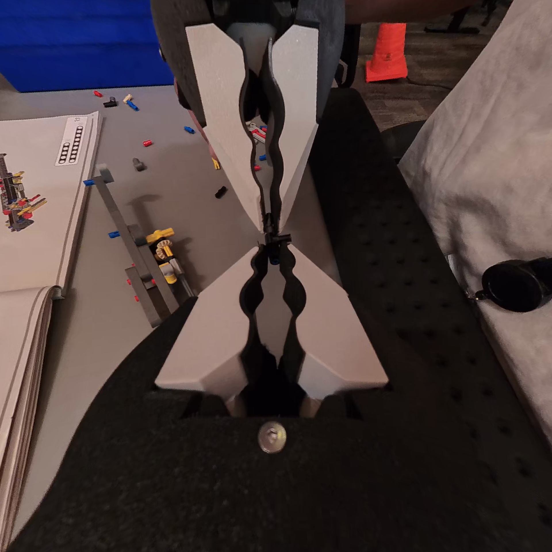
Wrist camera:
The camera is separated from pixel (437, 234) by 0.220 metres.
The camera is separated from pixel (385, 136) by 0.364 metres.
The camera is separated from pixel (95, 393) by 0.168 metres.
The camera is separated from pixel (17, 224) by 0.226 metres.
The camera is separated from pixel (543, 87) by 0.126 metres.
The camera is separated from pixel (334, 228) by 0.232 metres.
